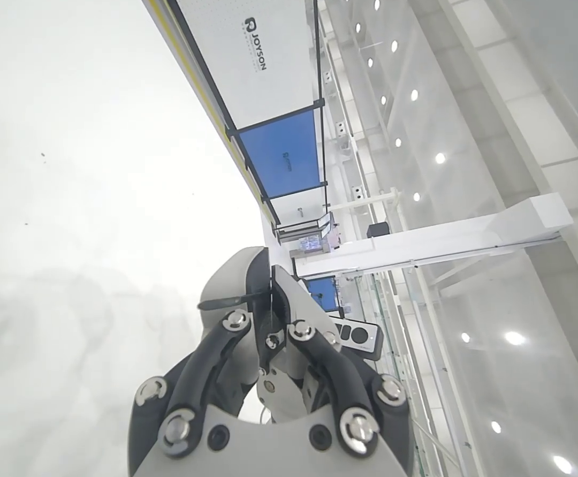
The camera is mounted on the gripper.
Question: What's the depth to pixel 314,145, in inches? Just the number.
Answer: 119.9

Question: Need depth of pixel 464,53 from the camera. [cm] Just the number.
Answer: 398.8

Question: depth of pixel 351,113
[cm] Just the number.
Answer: 567.2

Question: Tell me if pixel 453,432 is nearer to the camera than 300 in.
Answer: Yes

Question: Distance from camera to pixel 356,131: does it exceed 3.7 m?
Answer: Yes

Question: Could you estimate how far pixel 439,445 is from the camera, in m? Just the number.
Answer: 4.285

